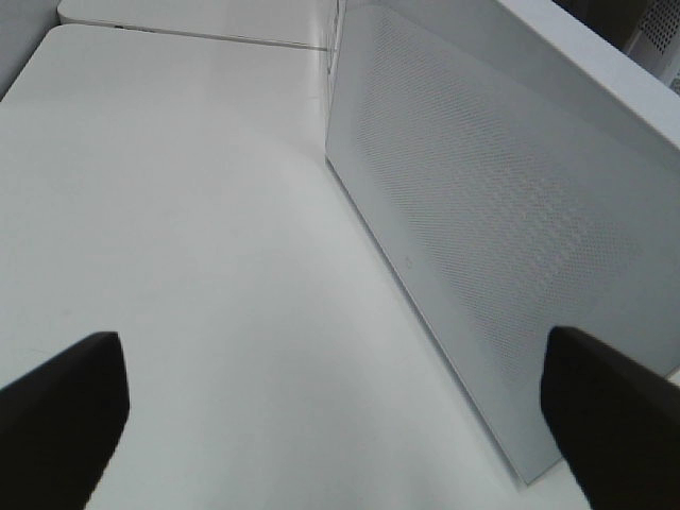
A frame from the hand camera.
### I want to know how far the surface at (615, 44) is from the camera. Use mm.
575

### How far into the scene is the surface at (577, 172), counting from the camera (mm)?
252

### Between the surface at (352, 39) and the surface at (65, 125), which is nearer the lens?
surface at (352, 39)

